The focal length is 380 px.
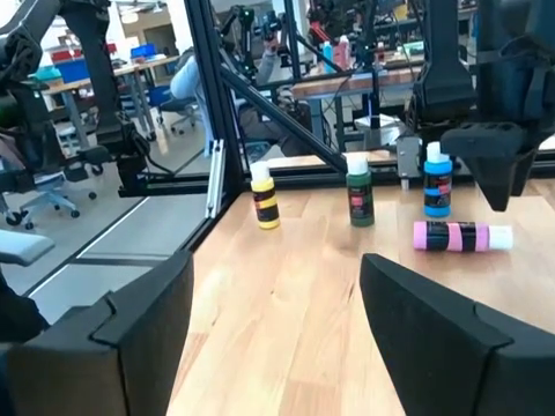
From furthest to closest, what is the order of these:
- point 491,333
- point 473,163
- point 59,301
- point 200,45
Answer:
point 59,301 > point 200,45 > point 473,163 > point 491,333

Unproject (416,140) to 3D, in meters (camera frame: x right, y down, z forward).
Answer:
(0.226, -0.111, 0.635)

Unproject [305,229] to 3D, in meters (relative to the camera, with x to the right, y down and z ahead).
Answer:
(0.040, 0.031, 0.559)

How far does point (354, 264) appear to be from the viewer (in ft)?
1.523

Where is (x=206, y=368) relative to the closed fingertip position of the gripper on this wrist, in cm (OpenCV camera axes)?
(-6.8, 13.2, 23.7)

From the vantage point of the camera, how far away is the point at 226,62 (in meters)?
0.639

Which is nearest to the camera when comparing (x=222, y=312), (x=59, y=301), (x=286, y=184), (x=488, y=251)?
(x=222, y=312)

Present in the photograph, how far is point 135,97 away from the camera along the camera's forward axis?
455.3 centimetres

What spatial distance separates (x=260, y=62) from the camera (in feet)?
7.255

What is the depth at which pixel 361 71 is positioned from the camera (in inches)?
72.86

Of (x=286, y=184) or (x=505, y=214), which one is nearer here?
(x=505, y=214)

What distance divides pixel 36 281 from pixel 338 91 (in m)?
2.017

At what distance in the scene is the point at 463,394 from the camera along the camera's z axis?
0.068 metres

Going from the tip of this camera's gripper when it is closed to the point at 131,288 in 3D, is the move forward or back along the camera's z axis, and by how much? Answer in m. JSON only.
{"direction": "back", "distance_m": 0.033}

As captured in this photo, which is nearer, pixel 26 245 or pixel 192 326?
pixel 192 326

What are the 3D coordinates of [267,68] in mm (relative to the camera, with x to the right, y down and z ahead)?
(-62, -822, 2208)

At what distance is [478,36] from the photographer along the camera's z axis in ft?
1.171

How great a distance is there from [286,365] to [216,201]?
1.214 ft

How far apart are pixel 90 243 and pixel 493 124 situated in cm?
262.6

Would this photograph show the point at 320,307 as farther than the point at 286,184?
No

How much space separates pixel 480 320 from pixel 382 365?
28.5cm

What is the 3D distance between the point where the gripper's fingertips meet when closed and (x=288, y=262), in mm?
381

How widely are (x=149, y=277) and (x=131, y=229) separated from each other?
2676 mm

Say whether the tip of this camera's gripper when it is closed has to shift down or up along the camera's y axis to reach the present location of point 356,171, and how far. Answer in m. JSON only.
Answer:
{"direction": "up", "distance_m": 0.067}

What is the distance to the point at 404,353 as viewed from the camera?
86 mm

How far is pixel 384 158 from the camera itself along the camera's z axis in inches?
29.28

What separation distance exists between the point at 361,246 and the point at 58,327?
0.460 meters
